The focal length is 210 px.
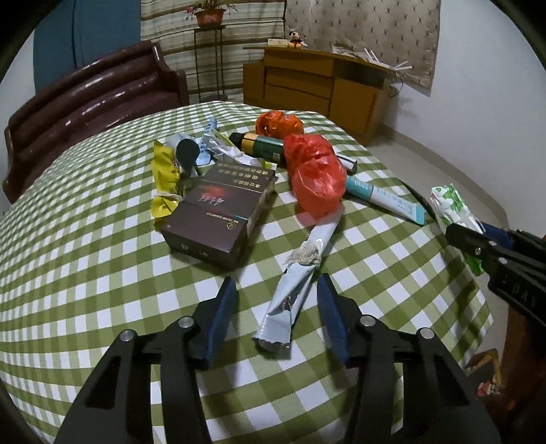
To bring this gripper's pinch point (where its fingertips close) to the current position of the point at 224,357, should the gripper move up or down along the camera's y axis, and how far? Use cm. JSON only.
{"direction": "down", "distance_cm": 3.3}

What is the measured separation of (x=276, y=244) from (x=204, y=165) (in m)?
0.122

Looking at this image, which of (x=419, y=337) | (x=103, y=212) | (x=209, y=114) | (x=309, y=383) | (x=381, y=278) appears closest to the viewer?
(x=419, y=337)

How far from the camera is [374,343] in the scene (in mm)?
62

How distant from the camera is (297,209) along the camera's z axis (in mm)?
167

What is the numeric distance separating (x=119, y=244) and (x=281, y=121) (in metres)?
0.197

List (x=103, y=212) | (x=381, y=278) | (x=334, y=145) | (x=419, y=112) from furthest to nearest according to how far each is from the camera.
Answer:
(x=419, y=112), (x=334, y=145), (x=103, y=212), (x=381, y=278)

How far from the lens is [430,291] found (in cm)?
12.0

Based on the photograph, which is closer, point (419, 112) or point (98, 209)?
point (98, 209)

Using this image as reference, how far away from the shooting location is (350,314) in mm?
81

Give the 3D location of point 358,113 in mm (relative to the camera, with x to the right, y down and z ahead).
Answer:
(572, -818, 1236)

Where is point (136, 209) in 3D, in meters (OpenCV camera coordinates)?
(-0.130, -0.019, 0.163)

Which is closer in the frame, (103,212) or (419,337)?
(419,337)

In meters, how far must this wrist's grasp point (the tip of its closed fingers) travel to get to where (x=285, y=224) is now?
0.047

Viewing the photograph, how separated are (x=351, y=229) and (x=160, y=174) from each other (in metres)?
0.164

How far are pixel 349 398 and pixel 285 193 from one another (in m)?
0.159

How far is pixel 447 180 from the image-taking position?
131.7 centimetres

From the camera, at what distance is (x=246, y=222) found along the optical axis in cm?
13.0

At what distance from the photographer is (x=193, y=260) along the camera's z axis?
0.135m

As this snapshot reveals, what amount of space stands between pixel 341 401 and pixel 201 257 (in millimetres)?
122

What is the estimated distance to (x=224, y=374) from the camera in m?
0.090

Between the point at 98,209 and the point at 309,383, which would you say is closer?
the point at 309,383

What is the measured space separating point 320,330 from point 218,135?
0.202 metres

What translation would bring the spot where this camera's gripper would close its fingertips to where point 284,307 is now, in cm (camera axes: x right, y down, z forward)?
(0.4, 0.5, -2.7)

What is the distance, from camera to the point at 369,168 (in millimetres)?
204

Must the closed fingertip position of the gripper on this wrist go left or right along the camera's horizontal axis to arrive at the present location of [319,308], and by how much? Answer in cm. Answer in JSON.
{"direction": "right", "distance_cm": 2.4}

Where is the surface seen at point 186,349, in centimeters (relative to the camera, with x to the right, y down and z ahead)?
(-3.2, 4.2, 6.2)
